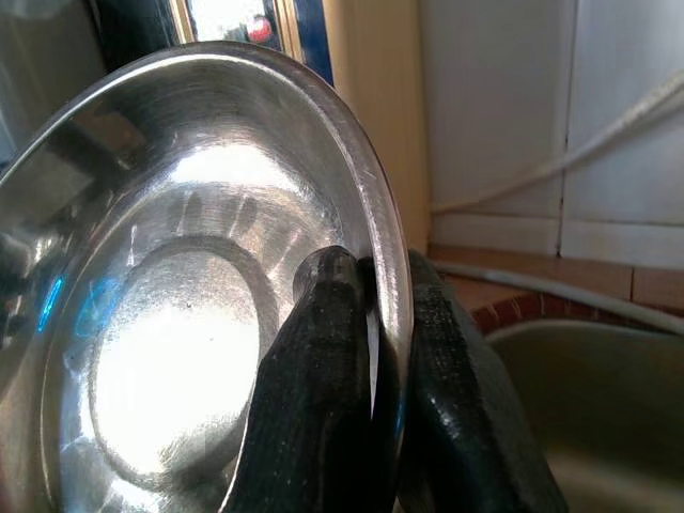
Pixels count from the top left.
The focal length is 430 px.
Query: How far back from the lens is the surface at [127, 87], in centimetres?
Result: 13.7 cm.
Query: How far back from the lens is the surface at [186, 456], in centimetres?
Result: 12.7 cm.
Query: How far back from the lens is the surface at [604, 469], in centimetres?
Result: 32.8 cm.
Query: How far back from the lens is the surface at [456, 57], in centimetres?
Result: 37.7 cm.
